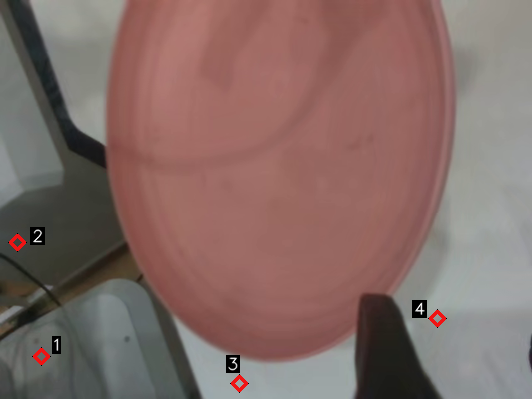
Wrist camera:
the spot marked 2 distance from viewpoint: 105.4cm
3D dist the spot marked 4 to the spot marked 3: 14.3cm
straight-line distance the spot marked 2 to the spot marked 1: 36.0cm
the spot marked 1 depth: 77.5cm
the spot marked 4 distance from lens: 33.5cm
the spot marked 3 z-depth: 36.2cm
